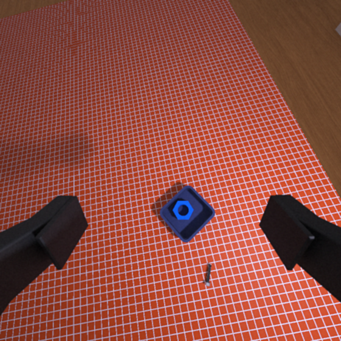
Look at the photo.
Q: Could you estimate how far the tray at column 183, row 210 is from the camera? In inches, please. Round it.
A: 13 inches
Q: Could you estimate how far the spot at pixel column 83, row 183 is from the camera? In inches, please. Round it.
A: 15 inches
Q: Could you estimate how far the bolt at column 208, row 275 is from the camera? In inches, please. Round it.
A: 12 inches
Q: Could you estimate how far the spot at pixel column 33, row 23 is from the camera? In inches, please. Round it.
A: 25 inches
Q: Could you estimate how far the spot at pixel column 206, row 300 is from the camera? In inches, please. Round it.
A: 11 inches
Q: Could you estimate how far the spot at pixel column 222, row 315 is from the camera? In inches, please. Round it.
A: 11 inches
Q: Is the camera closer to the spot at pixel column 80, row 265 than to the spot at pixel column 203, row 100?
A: yes
